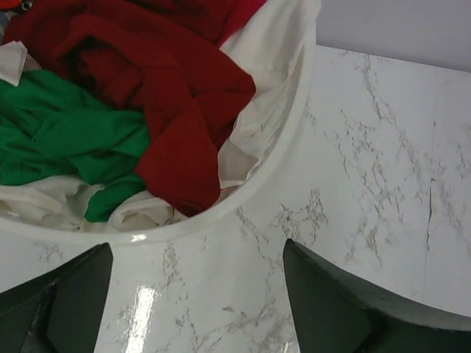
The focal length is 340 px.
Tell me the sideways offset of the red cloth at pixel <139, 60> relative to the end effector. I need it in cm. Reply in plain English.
To line the gripper up with the red cloth at pixel <139, 60>, it needs to move 5.1 cm left.
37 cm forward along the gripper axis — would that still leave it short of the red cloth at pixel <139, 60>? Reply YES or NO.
NO
